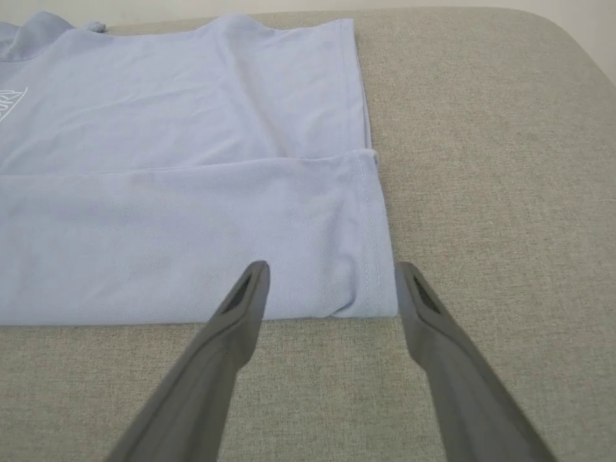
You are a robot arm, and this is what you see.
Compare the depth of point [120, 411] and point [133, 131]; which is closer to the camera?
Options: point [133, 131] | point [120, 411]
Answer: point [120, 411]
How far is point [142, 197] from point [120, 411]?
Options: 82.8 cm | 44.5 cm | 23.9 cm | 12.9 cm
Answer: 12.9 cm
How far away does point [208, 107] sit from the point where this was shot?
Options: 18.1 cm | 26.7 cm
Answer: 26.7 cm
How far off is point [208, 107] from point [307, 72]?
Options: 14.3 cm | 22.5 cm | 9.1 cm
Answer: 9.1 cm
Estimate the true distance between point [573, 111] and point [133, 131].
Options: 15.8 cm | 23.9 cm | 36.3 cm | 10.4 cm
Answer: 36.3 cm
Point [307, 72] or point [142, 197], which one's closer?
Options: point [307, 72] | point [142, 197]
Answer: point [142, 197]
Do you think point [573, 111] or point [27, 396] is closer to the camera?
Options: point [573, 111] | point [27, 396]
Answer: point [27, 396]
